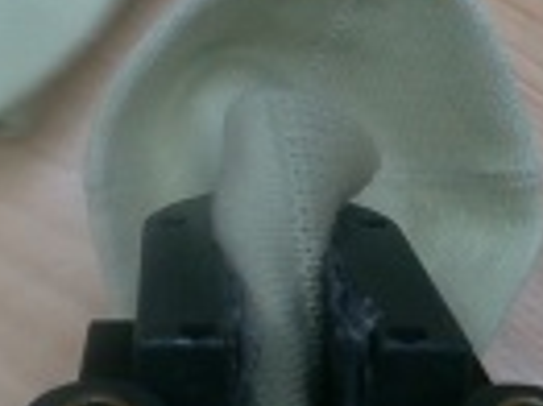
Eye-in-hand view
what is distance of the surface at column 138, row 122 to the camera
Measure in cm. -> 13.1 cm
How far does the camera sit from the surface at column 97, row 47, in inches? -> 6.3 in
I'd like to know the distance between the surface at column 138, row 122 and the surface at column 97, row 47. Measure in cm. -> 3.4 cm
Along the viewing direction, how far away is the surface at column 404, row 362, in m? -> 0.074 m
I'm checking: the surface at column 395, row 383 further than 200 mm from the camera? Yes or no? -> no
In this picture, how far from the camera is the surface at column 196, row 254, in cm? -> 9.0 cm
